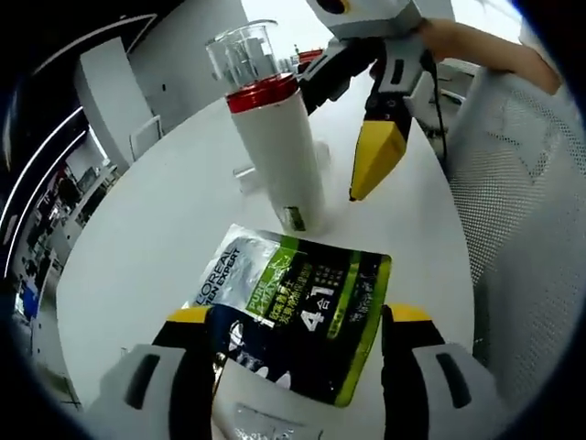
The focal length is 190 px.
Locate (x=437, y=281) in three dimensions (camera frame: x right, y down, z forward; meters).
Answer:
(0.108, 0.049, 0.114)

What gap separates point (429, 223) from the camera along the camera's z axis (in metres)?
0.149

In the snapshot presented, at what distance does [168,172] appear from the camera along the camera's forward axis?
389 millimetres

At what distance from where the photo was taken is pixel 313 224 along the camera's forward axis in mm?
160

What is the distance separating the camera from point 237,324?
0.414 feet

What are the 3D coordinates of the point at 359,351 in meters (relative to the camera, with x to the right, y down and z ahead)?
(0.039, 0.084, 0.097)

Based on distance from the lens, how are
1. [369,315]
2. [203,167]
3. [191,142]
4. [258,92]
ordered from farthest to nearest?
1. [191,142]
2. [203,167]
3. [369,315]
4. [258,92]

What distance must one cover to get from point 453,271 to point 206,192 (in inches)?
12.47

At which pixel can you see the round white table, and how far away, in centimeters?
(136, 267), 20.1 centimeters

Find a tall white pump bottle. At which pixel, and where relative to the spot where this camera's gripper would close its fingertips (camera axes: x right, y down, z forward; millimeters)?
(279, 151), offset (-8, -89, -18)

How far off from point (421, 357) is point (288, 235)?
14.6cm

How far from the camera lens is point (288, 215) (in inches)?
5.90

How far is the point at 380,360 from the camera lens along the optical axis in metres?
0.092

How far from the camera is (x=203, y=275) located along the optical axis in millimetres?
167

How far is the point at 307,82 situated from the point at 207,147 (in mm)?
362

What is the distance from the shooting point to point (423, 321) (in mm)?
72

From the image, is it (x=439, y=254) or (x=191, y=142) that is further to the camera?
(x=191, y=142)

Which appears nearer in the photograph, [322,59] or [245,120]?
[245,120]

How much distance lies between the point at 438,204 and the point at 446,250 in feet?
0.180

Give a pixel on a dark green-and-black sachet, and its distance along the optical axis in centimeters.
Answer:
[293,313], 12.4 centimeters
